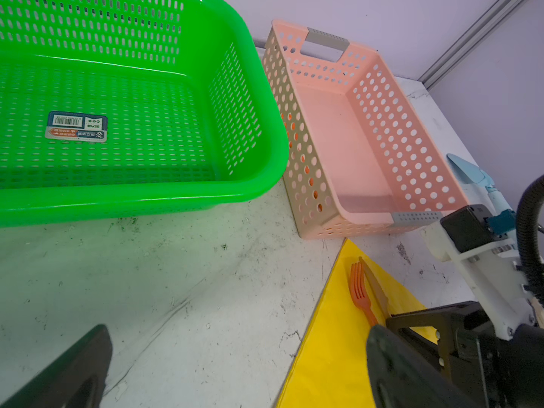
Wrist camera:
gripper to the green basket at <10, 46>: go left or go right?
left
Relative to the fingertips, is the pink basket at <367, 177> or the fork nearer?
the fork
Give the along-axis distance from the fingertip plane to the green basket at <10, 46>.
255 mm
My camera shows the green basket at <10, 46>; should I move up or down in this frame to point straight at it?
up
